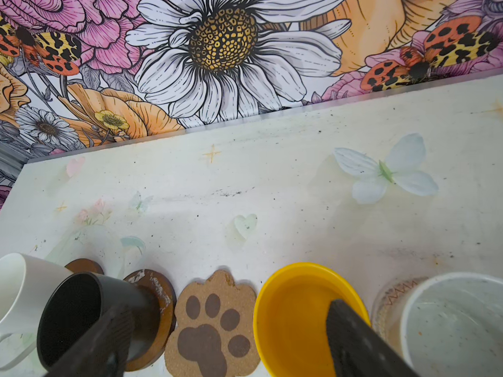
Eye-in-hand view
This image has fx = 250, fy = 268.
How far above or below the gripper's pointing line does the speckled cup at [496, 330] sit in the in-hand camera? 104 millimeters down
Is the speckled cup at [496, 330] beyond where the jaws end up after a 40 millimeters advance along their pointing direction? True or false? True
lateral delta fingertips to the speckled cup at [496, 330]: 212 millimeters to the right
